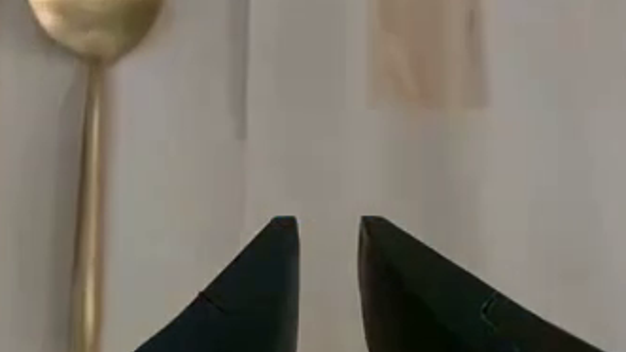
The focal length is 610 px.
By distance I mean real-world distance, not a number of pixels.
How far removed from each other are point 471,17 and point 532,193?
0.221ft

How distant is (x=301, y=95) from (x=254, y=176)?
3.3 cm

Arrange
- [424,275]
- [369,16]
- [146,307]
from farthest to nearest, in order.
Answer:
[369,16]
[146,307]
[424,275]

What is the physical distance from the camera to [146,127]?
212 mm

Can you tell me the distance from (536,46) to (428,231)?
0.263ft

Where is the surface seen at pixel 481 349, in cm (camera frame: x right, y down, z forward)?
(1.7, 1.8, 6.6)

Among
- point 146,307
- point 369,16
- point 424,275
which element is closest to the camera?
point 424,275

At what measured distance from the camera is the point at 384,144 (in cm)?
21.6

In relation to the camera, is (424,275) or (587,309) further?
(587,309)

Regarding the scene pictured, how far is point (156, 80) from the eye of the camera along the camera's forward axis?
0.215 metres

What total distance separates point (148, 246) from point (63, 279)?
29 mm

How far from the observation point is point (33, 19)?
8.52 inches

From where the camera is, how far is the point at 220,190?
0.209m

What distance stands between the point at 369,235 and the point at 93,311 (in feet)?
0.432

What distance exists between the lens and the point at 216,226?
0.207m

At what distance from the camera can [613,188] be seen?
0.218m

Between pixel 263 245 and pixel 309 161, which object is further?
pixel 309 161

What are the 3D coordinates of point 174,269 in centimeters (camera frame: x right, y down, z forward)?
(-4.6, 3.1, 20.4)

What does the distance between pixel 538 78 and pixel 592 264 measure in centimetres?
6.7

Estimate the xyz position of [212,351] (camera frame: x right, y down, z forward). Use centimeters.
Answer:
(-1.0, 1.8, 6.3)

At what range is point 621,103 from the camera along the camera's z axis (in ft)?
0.736

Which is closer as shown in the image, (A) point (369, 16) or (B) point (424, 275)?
(B) point (424, 275)

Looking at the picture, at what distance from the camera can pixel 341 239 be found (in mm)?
209
